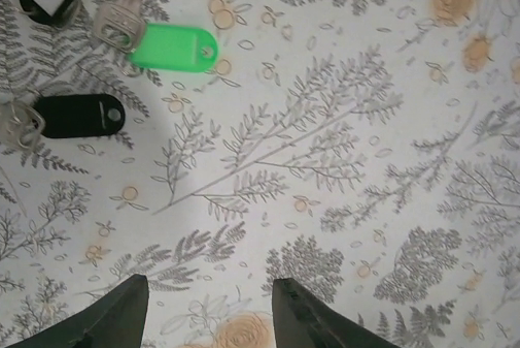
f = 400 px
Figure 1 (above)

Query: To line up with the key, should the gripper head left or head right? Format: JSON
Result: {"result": "left"}
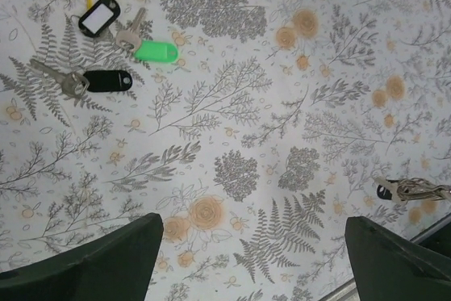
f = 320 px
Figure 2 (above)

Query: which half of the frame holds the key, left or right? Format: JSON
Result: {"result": "left"}
